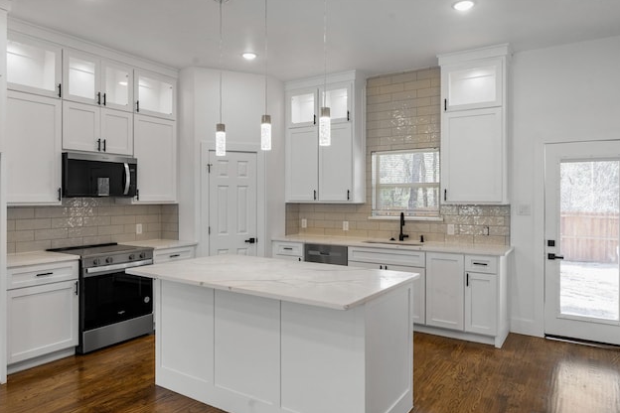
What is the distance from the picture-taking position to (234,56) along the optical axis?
4631 mm

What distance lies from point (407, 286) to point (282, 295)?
971 millimetres

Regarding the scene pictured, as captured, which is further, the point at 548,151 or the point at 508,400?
the point at 548,151

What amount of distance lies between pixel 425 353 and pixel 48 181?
3772 mm

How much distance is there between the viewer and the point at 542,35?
4.04 meters

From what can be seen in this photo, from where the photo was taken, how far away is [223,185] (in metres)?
5.09

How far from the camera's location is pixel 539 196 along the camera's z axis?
444 cm

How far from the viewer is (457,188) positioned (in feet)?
15.0

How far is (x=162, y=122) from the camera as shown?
4925 mm

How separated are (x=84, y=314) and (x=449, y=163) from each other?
3849mm

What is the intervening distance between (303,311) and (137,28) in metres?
3.01

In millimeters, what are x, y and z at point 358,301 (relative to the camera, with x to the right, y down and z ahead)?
(243, 479, 2181)

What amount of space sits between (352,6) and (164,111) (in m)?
2.63

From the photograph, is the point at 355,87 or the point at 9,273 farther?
the point at 355,87

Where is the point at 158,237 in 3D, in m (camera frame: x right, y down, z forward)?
(-1.86, 0.38, 5.28)

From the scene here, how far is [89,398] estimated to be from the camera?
3065 mm

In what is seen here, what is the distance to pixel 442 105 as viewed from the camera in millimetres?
4630

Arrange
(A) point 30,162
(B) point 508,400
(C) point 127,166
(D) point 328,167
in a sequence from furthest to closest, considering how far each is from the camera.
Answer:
1. (D) point 328,167
2. (C) point 127,166
3. (A) point 30,162
4. (B) point 508,400

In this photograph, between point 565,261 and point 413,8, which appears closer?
point 413,8

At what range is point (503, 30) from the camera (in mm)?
3920

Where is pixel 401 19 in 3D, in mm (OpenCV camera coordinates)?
(784, -1597, 3687)

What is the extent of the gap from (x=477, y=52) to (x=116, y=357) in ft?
14.9

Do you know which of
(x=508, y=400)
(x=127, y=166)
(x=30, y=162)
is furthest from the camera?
(x=127, y=166)
